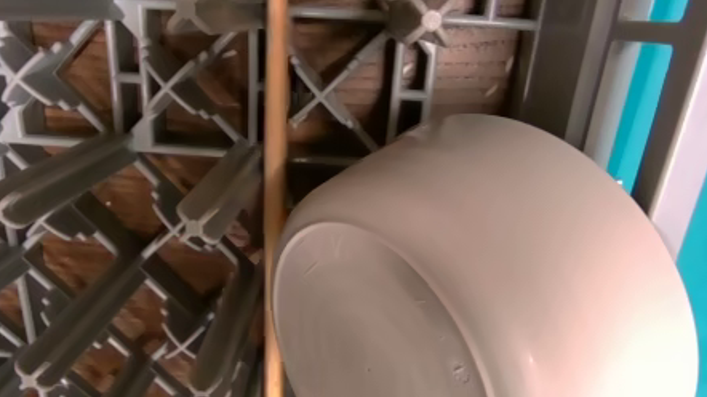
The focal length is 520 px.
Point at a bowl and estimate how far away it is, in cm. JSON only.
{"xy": [533, 320], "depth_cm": 10.0}
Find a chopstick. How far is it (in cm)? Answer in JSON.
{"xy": [274, 192], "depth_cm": 19.5}
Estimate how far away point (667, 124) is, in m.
0.11
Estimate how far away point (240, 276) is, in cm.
21.0
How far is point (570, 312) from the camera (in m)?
0.10
